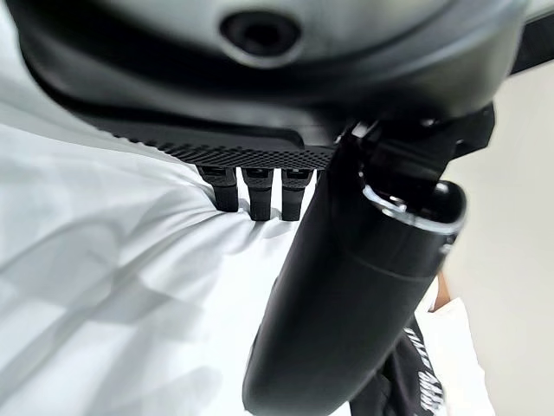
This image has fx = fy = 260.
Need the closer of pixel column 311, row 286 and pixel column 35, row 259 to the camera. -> pixel column 311, row 286
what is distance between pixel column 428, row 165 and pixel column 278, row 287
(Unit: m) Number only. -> 0.047
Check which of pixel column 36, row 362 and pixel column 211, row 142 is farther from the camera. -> pixel column 36, row 362
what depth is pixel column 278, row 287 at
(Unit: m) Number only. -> 0.072
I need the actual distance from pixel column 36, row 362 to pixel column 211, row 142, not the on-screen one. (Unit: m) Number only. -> 0.161
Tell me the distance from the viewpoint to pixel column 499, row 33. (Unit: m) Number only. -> 0.041
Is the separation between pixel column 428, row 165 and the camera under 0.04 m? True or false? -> false
